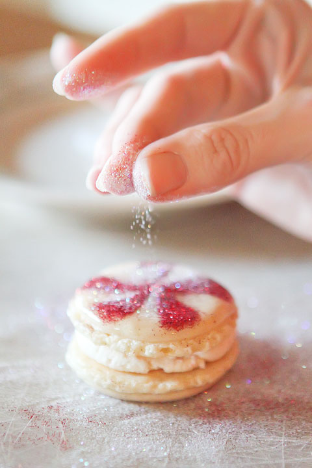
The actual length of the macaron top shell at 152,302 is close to 4.4 cm.
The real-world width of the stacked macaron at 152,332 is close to 4.2 cm.
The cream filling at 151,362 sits 18.7 cm from the camera.
